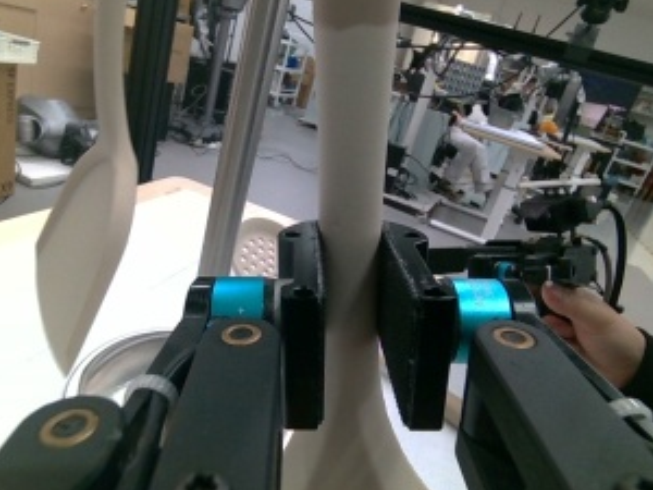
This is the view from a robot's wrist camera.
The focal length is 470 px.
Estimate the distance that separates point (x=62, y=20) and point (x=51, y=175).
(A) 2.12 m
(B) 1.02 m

B

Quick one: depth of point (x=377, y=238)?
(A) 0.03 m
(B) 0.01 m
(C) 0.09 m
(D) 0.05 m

C

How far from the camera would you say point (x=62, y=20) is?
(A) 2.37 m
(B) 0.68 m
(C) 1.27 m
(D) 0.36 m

A

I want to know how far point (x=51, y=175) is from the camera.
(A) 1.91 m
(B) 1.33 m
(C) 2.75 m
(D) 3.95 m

A

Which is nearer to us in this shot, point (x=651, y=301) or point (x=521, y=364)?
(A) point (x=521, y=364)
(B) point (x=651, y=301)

A

